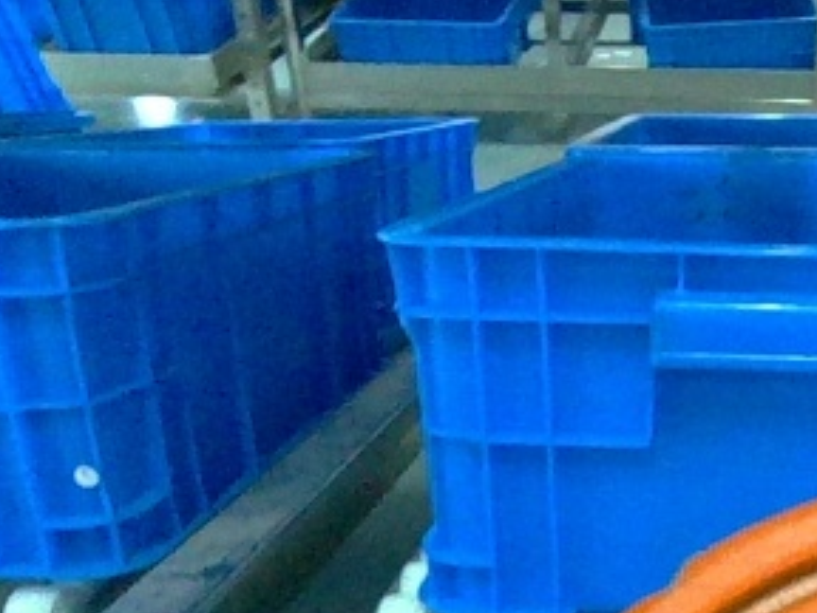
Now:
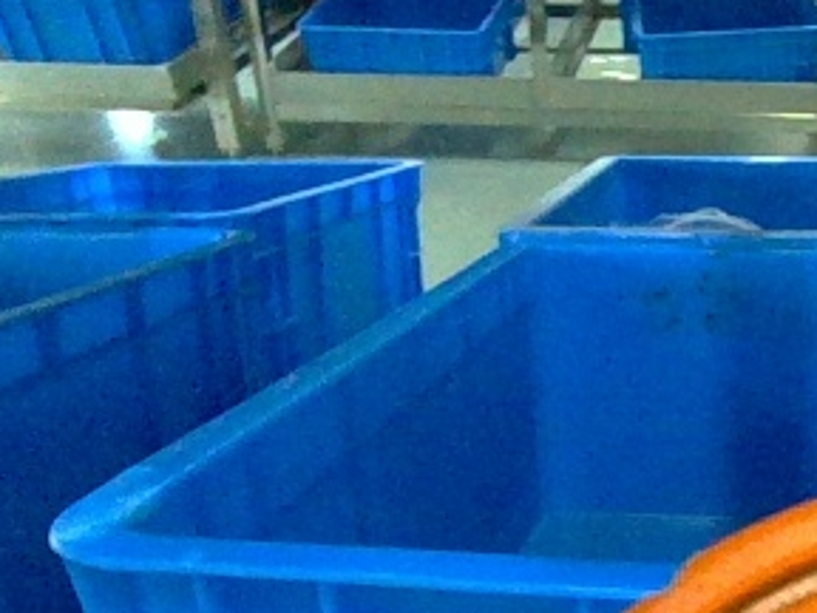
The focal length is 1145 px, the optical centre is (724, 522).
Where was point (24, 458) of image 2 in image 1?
[251, 282]
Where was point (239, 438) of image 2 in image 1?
[452, 216]
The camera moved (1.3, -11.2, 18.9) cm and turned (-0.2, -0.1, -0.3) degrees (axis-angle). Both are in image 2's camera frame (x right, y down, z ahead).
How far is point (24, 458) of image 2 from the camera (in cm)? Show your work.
Match in image 1: (251, 282)
Lens distortion: small
With the camera's turn undone = (251, 282) rotated by (0.2, 0.1, 0.3) degrees = (254, 276)
Shift in x = 254 - 24 = 230 px
Pixels from centre = 254 - 724 = -470 px
Depth = (focal length * move right - pixels from centre * move ahead) / shift = (1145 * 1.3 - (-470) * 18.9) / 230 = (1488.5 - (-8883)) / 230 = 10371.5 / 230 = 45.1 cm
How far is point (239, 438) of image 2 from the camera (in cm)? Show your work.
Match in image 1: (452, 216)
Lens distortion: small
With the camera's turn undone = (452, 216) rotated by (0.2, 0.1, 0.3) degrees = (455, 210)
Shift in y = 210 - 438 = -228 px
Pixels from centre = 210 - 522 = -312 px
Depth = (focal length * move down - pixels from centre * move ahead) / shift = (1145 * (-11.2) - (-312) * 18.9) / (-228) = (-12824 - (-5896.8)) / (-228) = -6927.2 / (-228) = 30.4 cm
